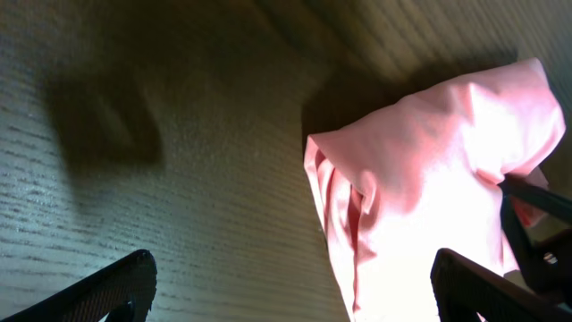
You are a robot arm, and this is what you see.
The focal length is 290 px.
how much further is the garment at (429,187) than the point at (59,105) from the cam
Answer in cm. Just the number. 3.7
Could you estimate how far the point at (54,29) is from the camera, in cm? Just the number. 9.8
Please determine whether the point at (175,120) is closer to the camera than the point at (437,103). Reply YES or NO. YES.
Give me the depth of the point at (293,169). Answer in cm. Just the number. 15.7
